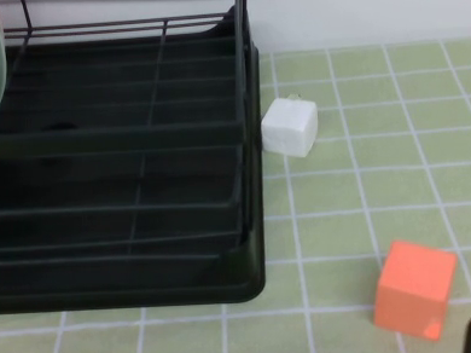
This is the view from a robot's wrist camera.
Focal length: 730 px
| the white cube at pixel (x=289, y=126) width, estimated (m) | 0.045 |
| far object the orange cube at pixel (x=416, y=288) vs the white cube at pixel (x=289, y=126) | white cube |
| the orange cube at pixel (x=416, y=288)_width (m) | 0.038 |
